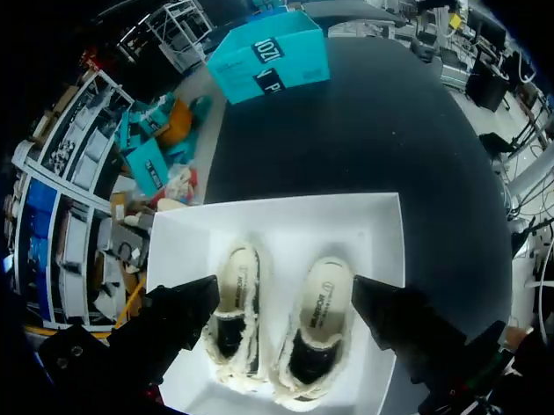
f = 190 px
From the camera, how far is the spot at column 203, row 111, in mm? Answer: The depth is 1742 mm.
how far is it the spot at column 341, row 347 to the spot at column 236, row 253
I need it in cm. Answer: That's roughly 21 cm.
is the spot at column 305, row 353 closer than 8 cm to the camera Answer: no
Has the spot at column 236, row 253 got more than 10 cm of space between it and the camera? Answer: yes
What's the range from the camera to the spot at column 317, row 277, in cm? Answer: Somewhere near 24 cm.
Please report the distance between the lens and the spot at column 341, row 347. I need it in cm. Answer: 16 cm or so.
